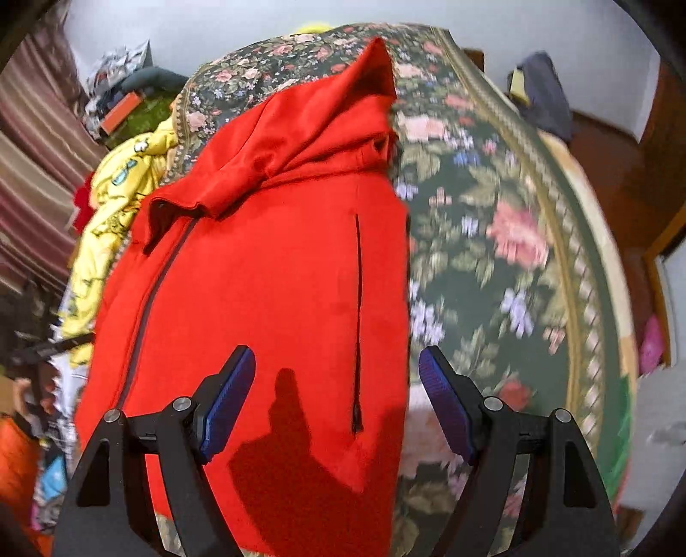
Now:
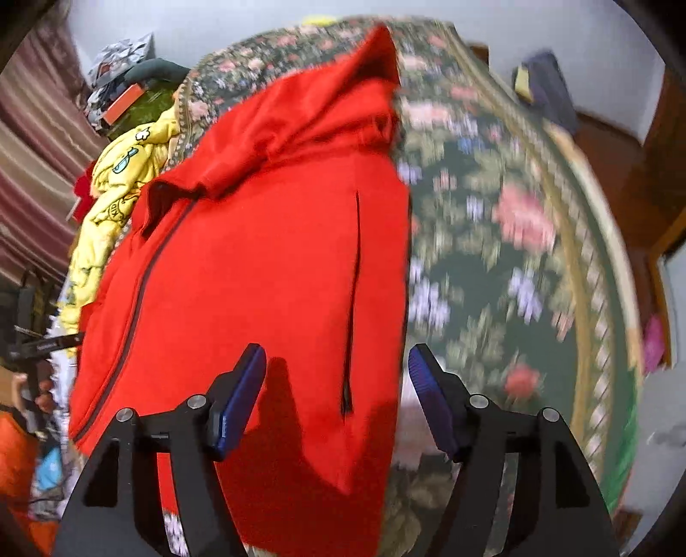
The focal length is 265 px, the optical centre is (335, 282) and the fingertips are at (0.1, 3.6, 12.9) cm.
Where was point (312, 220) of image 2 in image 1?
[313, 243]
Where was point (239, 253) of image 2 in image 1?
[244, 275]
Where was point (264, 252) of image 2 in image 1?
[268, 275]
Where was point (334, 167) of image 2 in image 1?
[333, 187]
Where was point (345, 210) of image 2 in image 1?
[344, 232]
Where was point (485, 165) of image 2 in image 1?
[480, 179]
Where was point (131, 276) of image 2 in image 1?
[135, 292]
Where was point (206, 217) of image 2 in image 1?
[207, 235]
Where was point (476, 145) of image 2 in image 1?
[471, 158]
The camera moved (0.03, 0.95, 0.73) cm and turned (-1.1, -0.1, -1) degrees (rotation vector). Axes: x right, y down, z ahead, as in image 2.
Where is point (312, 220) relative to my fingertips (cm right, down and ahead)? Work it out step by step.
Same point in image 1: (313, 243)
Lens distortion: small
Without the rotation = (313, 243) rotated by (1.1, 0.1, 1) degrees = (314, 237)
Shift in y = 237 - 220 = 17 px
Pixels from centre = 237 - 282 = -45 px
Depth = (focal length * move down - pixels from centre * move ahead) / shift = (265 * 0.95 - (-45) * 0.73) / 17 = (251.75 - (-32.85)) / 17 = 284.6 / 17 = 16.7 cm
Right of the camera = (x - centre x) * depth / focal length = (312 - 335) * 16.7 / 265 = -1.4 cm
Down from the camera = (y - centre y) * depth / focal length = (220 - 282) * 16.7 / 265 = -3.9 cm
From the fingertips = (right, down, depth) - fingertips = (-1.4, -3.9, 16.7) - (0.1, 3.6, 12.9) = (-1.5, -7.5, 3.8) cm
If I closed now, would that point be between the fingertips? no
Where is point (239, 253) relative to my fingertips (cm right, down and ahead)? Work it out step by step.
Same point in image 1: (244, 275)
Lens distortion: too large to triangulate
Estimated depth ~ 16.2 cm
Right of the camera ~ -6.2 cm
Down from the camera ~ -1.9 cm
From the fingertips = (right, down, depth) - fingertips = (-6.2, -1.9, 16.2) - (0.1, 3.6, 12.9) = (-6.3, -5.5, 3.3) cm
If I closed now, would that point be between the fingertips? no
